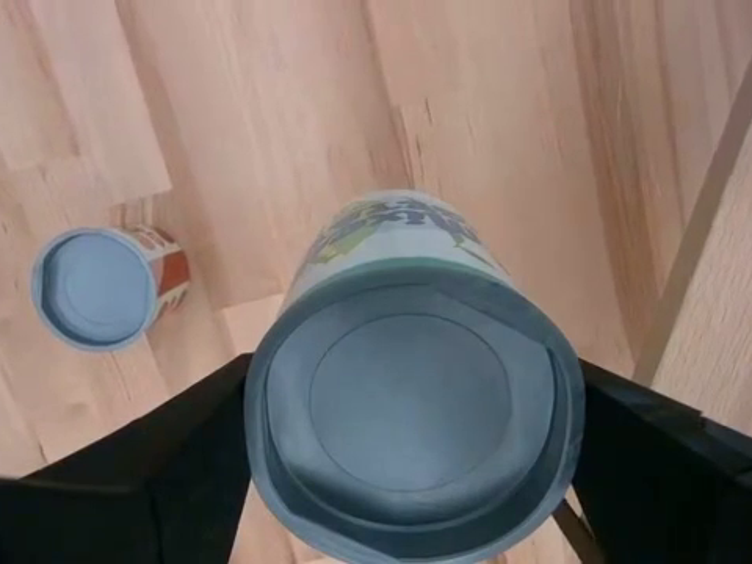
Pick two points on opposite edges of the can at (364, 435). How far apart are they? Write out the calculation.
True size ≈ 6.2 cm
Edges: (273, 514), (524, 297)
Size in the image = sqrt((524 - 273)^2 + (514 - 297)^2) = 332 px
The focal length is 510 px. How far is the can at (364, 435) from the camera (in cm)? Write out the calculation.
Distance from the camera = focal length * true size / size in the image = 510 * 6.2 / 332 = 9.5 cm
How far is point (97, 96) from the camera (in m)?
0.29
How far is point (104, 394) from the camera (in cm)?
32.7
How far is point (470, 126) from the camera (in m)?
0.30
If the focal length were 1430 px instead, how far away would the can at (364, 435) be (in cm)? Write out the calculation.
Distance from the camera = focal length * true size / size in the image = 1430 * 6.2 / 332 = 26.7 cm
